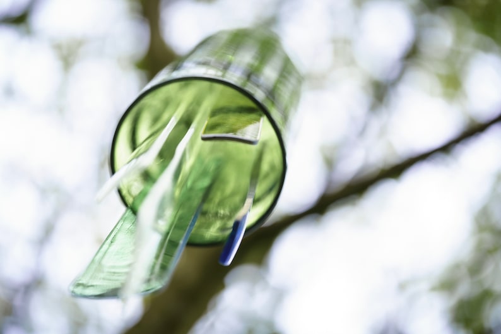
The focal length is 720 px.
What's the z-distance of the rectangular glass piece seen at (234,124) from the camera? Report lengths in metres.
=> 0.306 m
